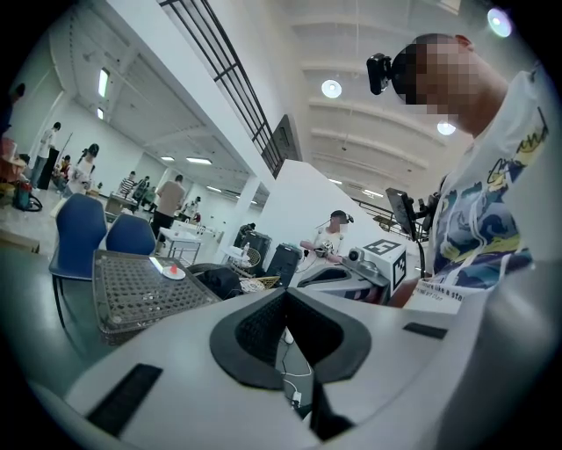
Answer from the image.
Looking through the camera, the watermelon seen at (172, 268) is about 0.7 metres away.
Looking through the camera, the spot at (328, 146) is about 5.5 metres away.
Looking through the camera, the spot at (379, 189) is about 6.2 metres away.
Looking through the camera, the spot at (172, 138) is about 2.6 metres away.
